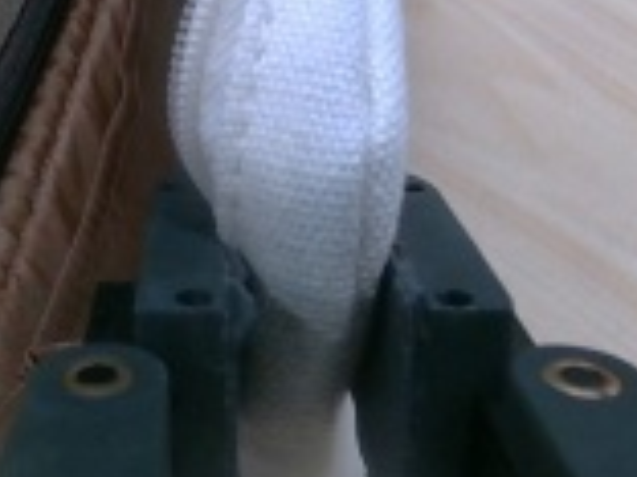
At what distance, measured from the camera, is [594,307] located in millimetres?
192

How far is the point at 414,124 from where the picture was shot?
216 millimetres

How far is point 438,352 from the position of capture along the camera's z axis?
7.8 centimetres

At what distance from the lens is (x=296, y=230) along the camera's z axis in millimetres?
85

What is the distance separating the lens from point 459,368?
0.08 meters

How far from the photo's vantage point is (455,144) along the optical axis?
0.702 ft

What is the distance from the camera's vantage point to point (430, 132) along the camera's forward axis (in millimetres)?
216

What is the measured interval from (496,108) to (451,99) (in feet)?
0.04

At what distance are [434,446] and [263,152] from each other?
3.1cm

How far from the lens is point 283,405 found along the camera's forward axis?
0.10 metres

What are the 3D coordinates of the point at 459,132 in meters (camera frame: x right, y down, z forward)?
(0.033, -0.026, 0.216)

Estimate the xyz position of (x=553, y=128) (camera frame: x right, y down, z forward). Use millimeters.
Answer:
(55, -26, 217)

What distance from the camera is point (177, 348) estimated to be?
0.248 feet

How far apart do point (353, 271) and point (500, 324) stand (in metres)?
0.02

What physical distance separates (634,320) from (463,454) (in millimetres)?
121

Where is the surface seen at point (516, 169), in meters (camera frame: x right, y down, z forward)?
(0.045, -0.016, 0.211)
